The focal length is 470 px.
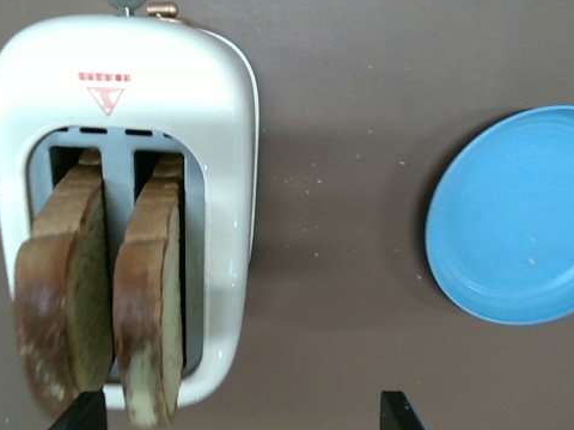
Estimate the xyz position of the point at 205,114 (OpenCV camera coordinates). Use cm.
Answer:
(-3.9, -4.8, 22.2)

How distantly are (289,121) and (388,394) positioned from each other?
0.274 meters

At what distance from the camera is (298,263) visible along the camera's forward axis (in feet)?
1.390

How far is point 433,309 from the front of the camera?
44.7 centimetres

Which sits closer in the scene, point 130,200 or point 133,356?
point 133,356

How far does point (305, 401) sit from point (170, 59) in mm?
379

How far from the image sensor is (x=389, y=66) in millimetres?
374

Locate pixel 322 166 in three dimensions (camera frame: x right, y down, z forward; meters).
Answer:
(0.030, -0.041, 0.397)

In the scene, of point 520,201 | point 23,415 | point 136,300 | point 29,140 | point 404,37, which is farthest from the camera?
point 23,415

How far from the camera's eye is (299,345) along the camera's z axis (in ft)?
1.484

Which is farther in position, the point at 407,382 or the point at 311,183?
the point at 407,382

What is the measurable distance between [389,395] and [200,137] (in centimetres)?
14.4

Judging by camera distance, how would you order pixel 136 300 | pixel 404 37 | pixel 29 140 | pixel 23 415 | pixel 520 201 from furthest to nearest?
pixel 23 415, pixel 520 201, pixel 404 37, pixel 29 140, pixel 136 300

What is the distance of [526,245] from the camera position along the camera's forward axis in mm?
423

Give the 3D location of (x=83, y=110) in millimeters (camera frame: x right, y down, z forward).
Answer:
(-96, -49, 216)

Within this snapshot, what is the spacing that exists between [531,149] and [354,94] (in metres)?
0.157

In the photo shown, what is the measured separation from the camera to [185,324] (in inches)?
10.41

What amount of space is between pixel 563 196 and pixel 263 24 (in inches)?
11.63

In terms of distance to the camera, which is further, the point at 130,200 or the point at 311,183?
the point at 311,183

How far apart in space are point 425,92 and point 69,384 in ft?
1.077

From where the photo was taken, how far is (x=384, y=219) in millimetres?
415

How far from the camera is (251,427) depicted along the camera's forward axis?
48.1 cm

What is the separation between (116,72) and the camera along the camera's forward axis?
21.1cm
